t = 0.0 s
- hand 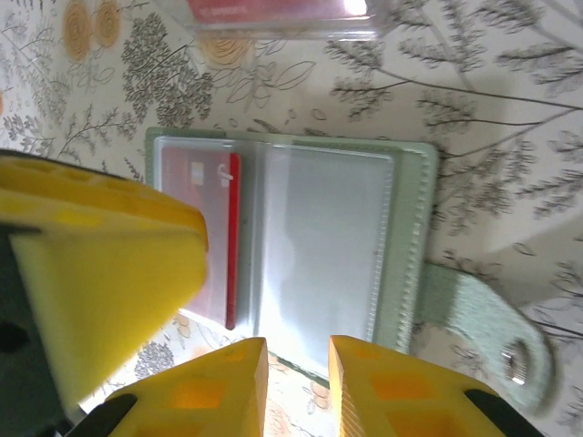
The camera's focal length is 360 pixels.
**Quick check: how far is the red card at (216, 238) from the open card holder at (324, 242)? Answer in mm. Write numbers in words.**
Fifty-seven millimetres.

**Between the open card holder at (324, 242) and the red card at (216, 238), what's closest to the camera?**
The open card holder.

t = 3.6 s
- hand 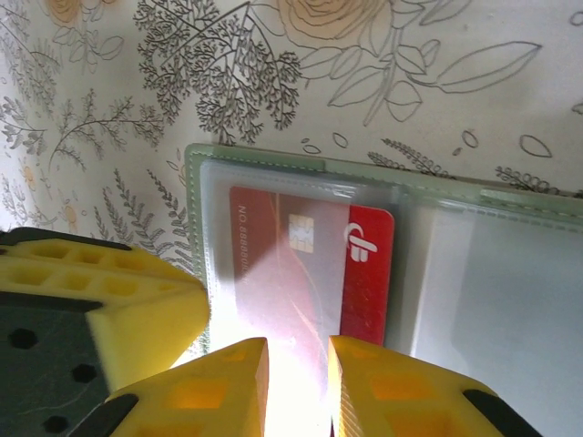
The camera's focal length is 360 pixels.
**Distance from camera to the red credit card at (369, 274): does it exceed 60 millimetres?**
Yes.

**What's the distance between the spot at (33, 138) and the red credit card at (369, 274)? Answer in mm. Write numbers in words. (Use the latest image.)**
Two hundred forty-one millimetres.

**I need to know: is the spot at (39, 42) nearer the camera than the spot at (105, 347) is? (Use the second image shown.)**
No.

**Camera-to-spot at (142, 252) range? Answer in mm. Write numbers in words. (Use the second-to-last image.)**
Seventy-three millimetres.

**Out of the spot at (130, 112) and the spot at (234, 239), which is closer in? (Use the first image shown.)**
The spot at (234, 239).

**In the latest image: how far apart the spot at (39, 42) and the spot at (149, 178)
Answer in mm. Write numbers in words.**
One hundred ten millimetres.

